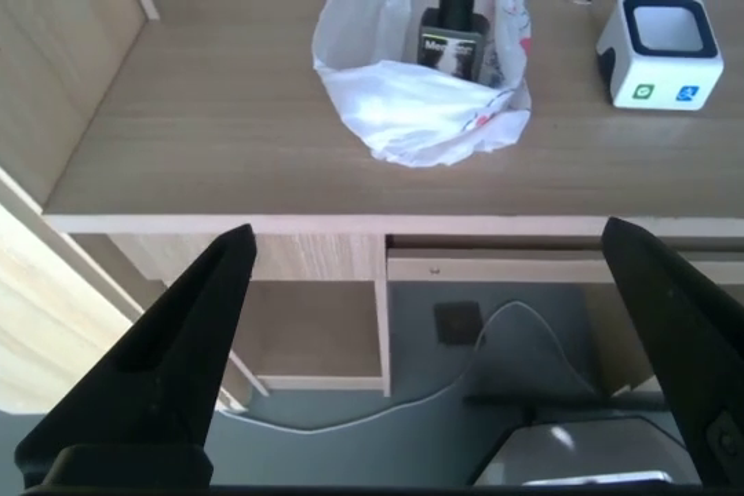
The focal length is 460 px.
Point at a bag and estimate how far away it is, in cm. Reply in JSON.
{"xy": [426, 116], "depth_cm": 40.0}
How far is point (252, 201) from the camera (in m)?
0.42
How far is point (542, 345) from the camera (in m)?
1.05
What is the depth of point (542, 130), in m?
0.47
